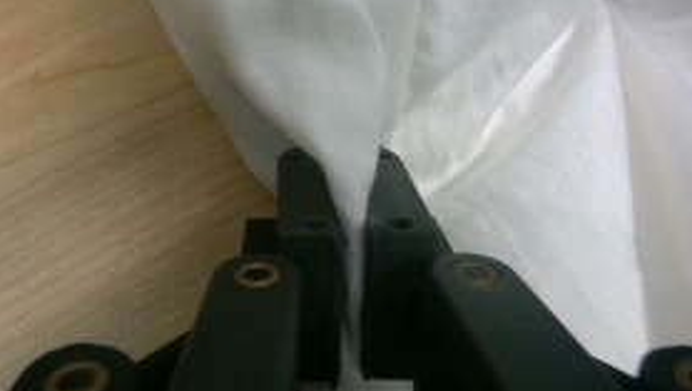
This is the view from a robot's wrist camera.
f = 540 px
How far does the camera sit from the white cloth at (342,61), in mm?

Approx. 93 mm

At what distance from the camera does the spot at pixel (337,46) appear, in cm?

Approx. 9.3 cm

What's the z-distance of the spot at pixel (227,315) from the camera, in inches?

Approx. 2.5 in

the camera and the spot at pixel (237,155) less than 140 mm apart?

Yes

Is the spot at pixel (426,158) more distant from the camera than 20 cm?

No

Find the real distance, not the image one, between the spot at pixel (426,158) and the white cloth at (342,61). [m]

Approx. 0.024 m

